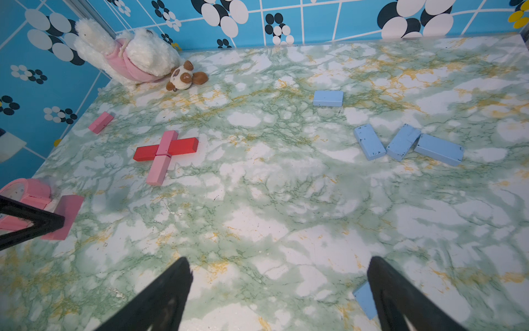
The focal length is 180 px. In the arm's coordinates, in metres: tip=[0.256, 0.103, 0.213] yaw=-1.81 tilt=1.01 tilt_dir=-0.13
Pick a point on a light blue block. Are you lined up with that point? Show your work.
Light blue block: at (365, 299)
Spot straight below the gripper: (299, 275)
Offset right in the image ~ 0.082 m
Offset up in the image ~ -0.024 m
Image right, in the arm's axes = (cos(yaw), sin(yaw)) = (cos(-1.81), sin(-1.81)) = (-0.237, -0.972)
Image up, in the arm's axes = (-sin(yaw), cos(yaw)) = (0.972, -0.237)
Move = offset right * image right + offset up * image up = 0.082 * (-0.237, -0.972) + (-0.024) * (0.972, -0.237) = (-0.043, -0.074) m
Target = tip + move = (0.256, 0.103) + (-0.043, -0.074) = (0.213, 0.029) m
Length of the move = sqrt((-0.043)**2 + (-0.074)**2) = 0.086 m
Lined up (within 0.02 m)? 0.086 >= 0.02, so no
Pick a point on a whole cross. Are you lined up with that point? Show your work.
Whole cross: at (164, 151)
Spot straight below the gripper: (299, 275)
Offset right in the image ~ -0.282 m
Offset up in the image ~ 0.220 m
Image right, in the arm's axes = (cos(yaw), sin(yaw)) = (cos(-1.81), sin(-1.81)) = (-0.237, -0.972)
Image up, in the arm's axes = (-sin(yaw), cos(yaw)) = (0.972, -0.237)
Move = offset right * image right + offset up * image up = -0.282 * (-0.237, -0.972) + 0.220 * (0.972, -0.237) = (0.281, 0.222) m
Target = tip + move = (0.256, 0.103) + (0.281, 0.222) = (0.537, 0.325) m
Length of the move = sqrt(0.281**2 + 0.222**2) = 0.358 m
Lined up (within 0.02 m)? 0.358 >= 0.02, so no
